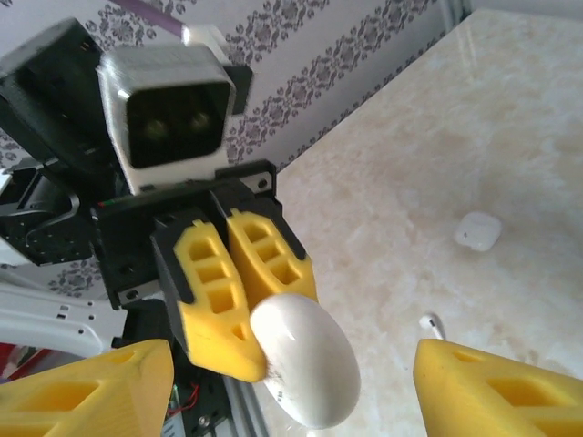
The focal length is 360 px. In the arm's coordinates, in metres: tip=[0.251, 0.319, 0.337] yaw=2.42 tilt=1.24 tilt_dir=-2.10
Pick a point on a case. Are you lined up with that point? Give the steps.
Case: pixel (308, 362)
Going straight down, the gripper lands at: (345, 392)
Gap right in the picture ≈ -0.007 m
Gap up in the picture ≈ 0.007 m
Picture right, in the arm's axes = (cos(yaw), sin(yaw)) = (cos(2.42), sin(2.42)) = (-0.751, 0.661)
Picture up, in the arm's axes = (-sin(yaw), cos(yaw)) = (-0.661, -0.751)
Move = gap right · picture right + gap up · picture up = -0.007 · (-0.751, 0.661) + 0.007 · (-0.661, -0.751) = (0.001, -0.010) m
Target = tip + move = (0.251, 0.319) + (0.001, -0.010) = (0.252, 0.309) m
Length of the move = √(0.001² + (-0.010)²) = 0.010 m
Lined up (within 0.02 m)? 0.010 < 0.02, so yes
